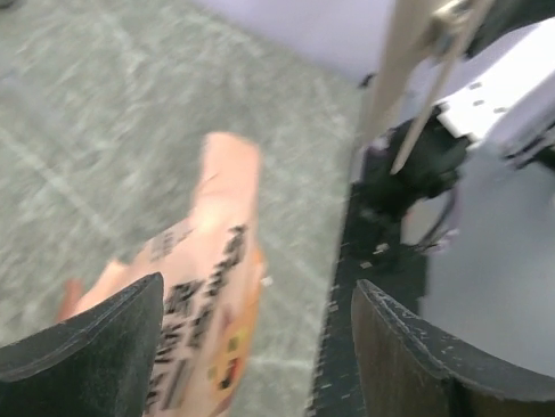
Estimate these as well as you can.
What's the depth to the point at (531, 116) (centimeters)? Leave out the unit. 76.7
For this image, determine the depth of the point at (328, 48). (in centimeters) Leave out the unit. 77.1
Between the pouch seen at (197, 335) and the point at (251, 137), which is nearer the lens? pouch seen at (197, 335)
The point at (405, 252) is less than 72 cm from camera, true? Yes.
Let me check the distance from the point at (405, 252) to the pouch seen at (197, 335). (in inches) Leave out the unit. 15.5
